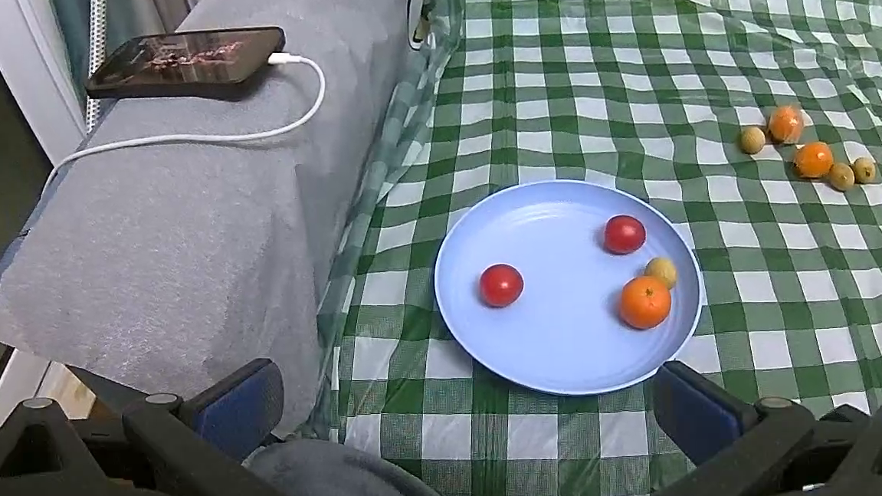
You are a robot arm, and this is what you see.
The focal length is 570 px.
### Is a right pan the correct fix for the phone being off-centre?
No.

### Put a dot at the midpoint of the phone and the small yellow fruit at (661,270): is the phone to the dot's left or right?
Left.

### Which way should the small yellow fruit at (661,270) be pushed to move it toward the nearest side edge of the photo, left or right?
Right.

